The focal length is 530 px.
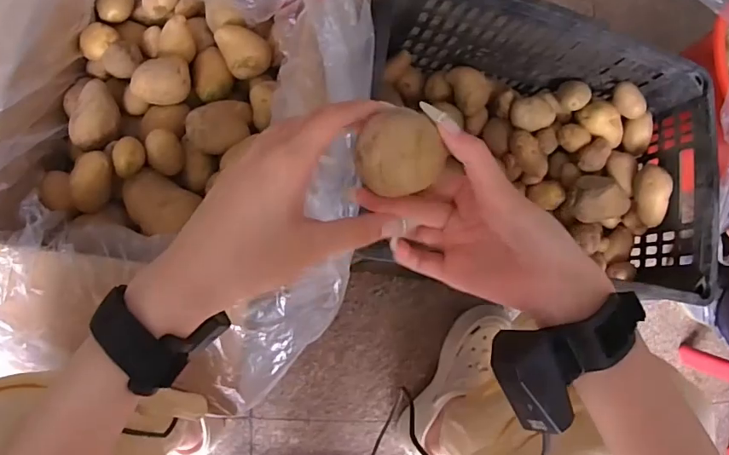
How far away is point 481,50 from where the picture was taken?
702 millimetres

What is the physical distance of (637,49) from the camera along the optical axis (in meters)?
0.611

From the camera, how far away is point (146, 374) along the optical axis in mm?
227

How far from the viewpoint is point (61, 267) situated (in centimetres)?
40.4

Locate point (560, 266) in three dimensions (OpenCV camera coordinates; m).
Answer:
(0.111, 0.020, 0.283)

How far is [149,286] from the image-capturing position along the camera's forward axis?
23.4 cm

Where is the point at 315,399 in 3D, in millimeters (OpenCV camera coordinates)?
(-73, 254, 747)

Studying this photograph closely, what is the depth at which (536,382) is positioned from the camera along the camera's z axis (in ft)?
0.887

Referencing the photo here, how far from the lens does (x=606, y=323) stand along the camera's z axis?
273 millimetres

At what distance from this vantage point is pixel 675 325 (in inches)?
34.37

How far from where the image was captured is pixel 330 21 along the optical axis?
0.477 meters
